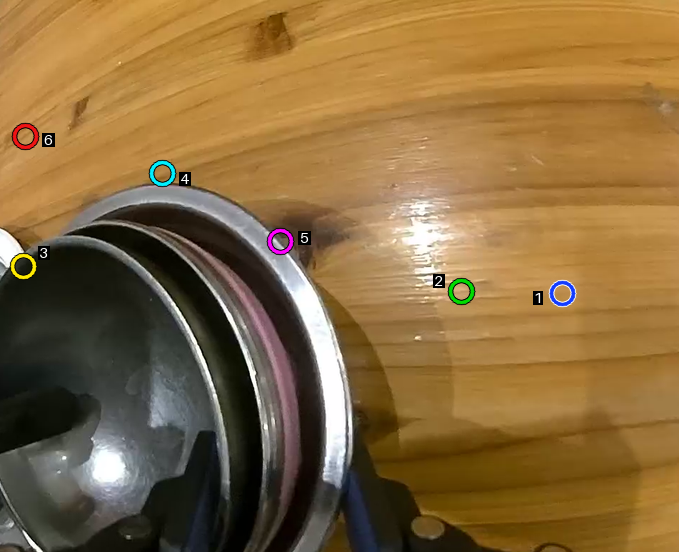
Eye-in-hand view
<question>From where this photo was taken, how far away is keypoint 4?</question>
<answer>approx. 19.7 cm</answer>
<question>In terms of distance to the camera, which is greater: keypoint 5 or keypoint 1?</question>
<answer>keypoint 1</answer>
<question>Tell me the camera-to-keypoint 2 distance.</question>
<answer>approx. 14.8 cm</answer>
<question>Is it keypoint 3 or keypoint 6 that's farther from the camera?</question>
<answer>keypoint 6</answer>
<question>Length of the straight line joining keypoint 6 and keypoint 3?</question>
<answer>approx. 21.8 cm</answer>
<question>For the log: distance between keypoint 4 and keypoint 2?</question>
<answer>approx. 14.7 cm</answer>
